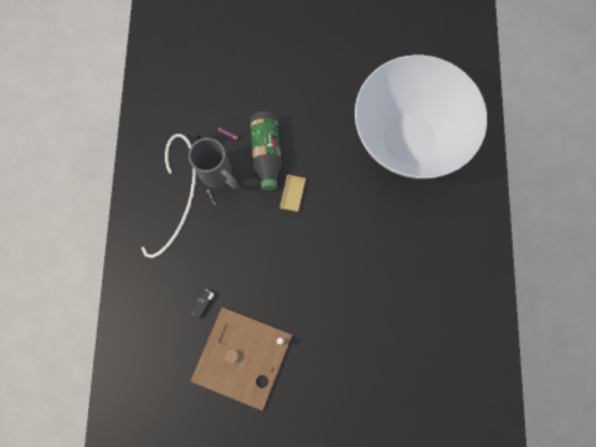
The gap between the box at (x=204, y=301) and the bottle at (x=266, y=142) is 221 mm.
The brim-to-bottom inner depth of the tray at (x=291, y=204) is 8 mm.
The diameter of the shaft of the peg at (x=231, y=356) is 23 mm.
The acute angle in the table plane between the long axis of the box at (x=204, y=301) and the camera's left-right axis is 60°.
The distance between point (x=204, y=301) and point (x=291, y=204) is 252 mm.
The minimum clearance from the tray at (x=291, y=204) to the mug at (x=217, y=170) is 90 mm.
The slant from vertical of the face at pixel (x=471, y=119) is 26°.
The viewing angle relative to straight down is 13°.
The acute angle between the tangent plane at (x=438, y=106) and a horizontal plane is 55°.
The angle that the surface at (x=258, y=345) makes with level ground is 0°.
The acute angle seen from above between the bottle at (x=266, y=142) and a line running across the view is 85°.
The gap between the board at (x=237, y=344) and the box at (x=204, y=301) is 26 mm.
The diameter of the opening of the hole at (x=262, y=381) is 24 mm.
